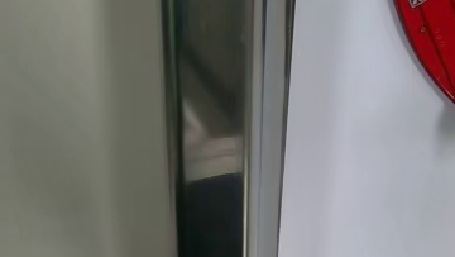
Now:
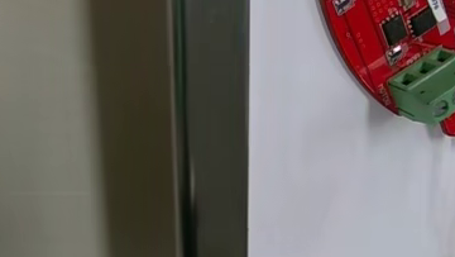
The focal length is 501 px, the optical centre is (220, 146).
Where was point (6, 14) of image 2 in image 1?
out of view
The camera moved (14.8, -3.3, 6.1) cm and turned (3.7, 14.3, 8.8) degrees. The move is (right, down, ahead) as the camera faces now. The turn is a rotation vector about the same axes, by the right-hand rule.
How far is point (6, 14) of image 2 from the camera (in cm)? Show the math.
Match in image 1: out of view, so can't triangulate
Depth by eye: about 8.5 cm
